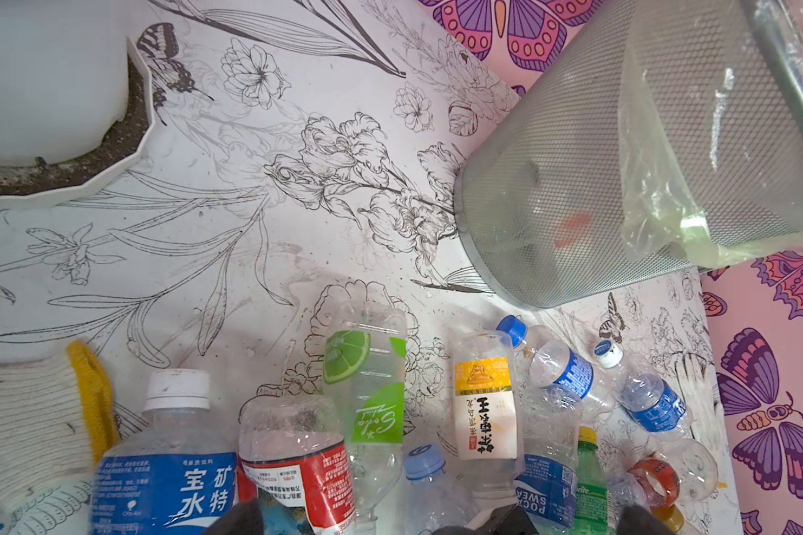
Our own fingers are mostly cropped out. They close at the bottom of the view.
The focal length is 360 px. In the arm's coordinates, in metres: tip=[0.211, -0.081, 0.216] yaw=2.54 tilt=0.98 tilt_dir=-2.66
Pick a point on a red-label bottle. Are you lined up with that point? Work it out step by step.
Red-label bottle: at (298, 484)
Going straight down, the gripper lands at: (300, 494)
Error right in the image ≈ -0.002 m
Error up in the image ≈ 0.005 m
Image right, in the arm's axes = (cos(yaw), sin(yaw)) = (cos(2.54), sin(2.54)) = (-0.824, 0.566)
Image up, in the arm's axes = (-sin(yaw), cos(yaw)) = (-0.566, -0.824)
Move = error right × image right + error up × image up = -0.002 × (-0.824, 0.566) + 0.005 × (-0.566, -0.824) = (-0.001, -0.005) m
Goal = tip + move = (0.211, -0.081) + (-0.001, -0.005) = (0.210, -0.086) m
Length of the move = √((-0.001)² + (-0.005)²) = 0.005 m
Lined up (within 0.02 m)? 0.005 < 0.02, so yes
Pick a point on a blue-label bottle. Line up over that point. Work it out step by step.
Blue-label bottle: at (163, 477)
Going straight down, the gripper lands at: (300, 494)
Error right in the image ≈ -0.063 m
Error up in the image ≈ 0.009 m
Image right, in the arm's axes = (cos(yaw), sin(yaw)) = (cos(2.54), sin(2.54)) = (-0.824, 0.566)
Image up, in the arm's axes = (-sin(yaw), cos(yaw)) = (-0.566, -0.824)
Move = error right × image right + error up × image up = -0.063 × (-0.824, 0.566) + 0.009 × (-0.566, -0.824) = (0.047, -0.043) m
Goal = tip + move = (0.211, -0.081) + (0.047, -0.043) = (0.258, -0.124) m
Length of the move = √(0.047² + (-0.043)²) = 0.064 m
Lined up before moving (within 0.02 m)? 0.064 ≥ 0.02, so no
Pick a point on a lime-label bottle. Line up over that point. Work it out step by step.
Lime-label bottle: at (368, 387)
Going straight down, the gripper lands at: (300, 494)
Error right in the image ≈ 0.042 m
Error up in the image ≈ 0.062 m
Image right, in the arm's axes = (cos(yaw), sin(yaw)) = (cos(2.54), sin(2.54)) = (-0.824, 0.566)
Image up, in the arm's axes = (-sin(yaw), cos(yaw)) = (-0.566, -0.824)
Move = error right × image right + error up × image up = 0.042 × (-0.824, 0.566) + 0.062 × (-0.566, -0.824) = (-0.070, -0.027) m
Goal = tip + move = (0.211, -0.081) + (-0.070, -0.027) = (0.141, -0.108) m
Length of the move = √((-0.070)² + (-0.027)²) = 0.075 m
Lined up before moving (within 0.02 m)? 0.075 ≥ 0.02, so no
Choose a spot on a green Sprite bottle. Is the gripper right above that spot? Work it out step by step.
Green Sprite bottle: at (588, 522)
Going straight down, the gripper lands at: (300, 494)
Error right in the image ≈ 0.281 m
Error up in the image ≈ -0.036 m
Image right, in the arm's axes = (cos(yaw), sin(yaw)) = (cos(2.54), sin(2.54)) = (-0.824, 0.566)
Image up, in the arm's axes = (-sin(yaw), cos(yaw)) = (-0.566, -0.824)
Move = error right × image right + error up × image up = 0.281 × (-0.824, 0.566) + (-0.036) × (-0.566, -0.824) = (-0.211, 0.189) m
Goal = tip + move = (0.211, -0.081) + (-0.211, 0.189) = (0.000, 0.108) m
Length of the move = √((-0.211)² + 0.189²) = 0.283 m
Lined up (within 0.02 m)? 0.283 ≥ 0.02, so no
